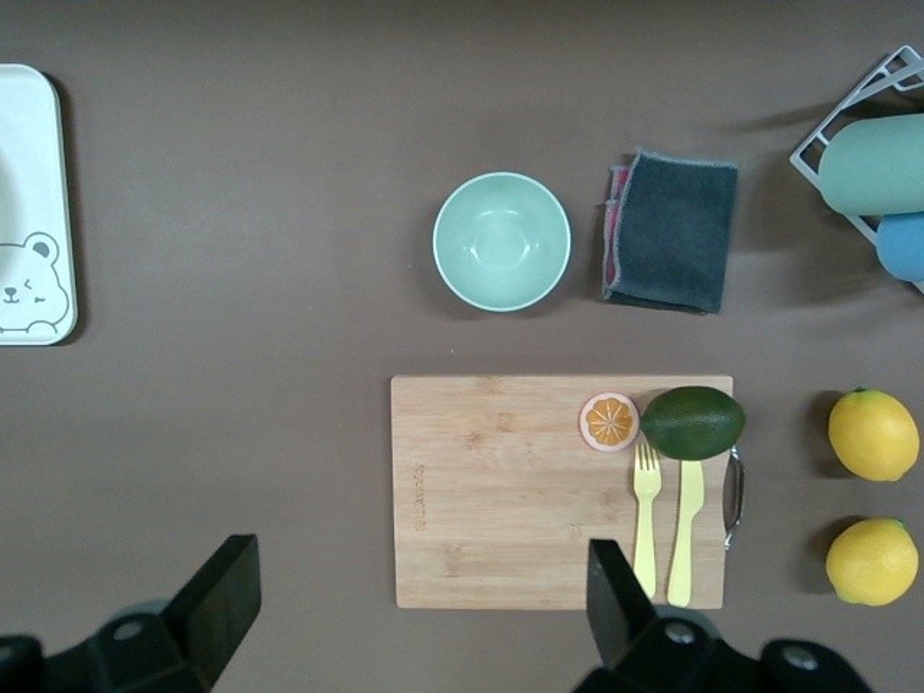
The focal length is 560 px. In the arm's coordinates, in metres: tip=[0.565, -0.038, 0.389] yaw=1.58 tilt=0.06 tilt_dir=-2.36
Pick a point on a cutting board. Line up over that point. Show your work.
Cutting board: pixel (491, 491)
Where the gripper would land: (467, 381)
Error right in the image ≈ 0.023 m
Error up in the image ≈ -0.110 m
Image right, in the arm's axes = (cos(yaw), sin(yaw)) = (cos(1.58), sin(1.58)) = (-0.009, 1.000)
Image up, in the arm's axes = (-sin(yaw), cos(yaw)) = (-1.000, -0.009)
Move = error right · image right + error up · image up = 0.023 · (-0.009, 1.000) + (-0.110) · (-1.000, -0.009) = (0.110, 0.024) m
Goal = tip + move = (0.565, -0.038) + (0.110, 0.024) = (0.675, -0.014) m
Length of the move = √(0.110² + 0.024²) = 0.113 m
Lined up already (within 0.02 m)? 0.113 ≥ 0.02, so no
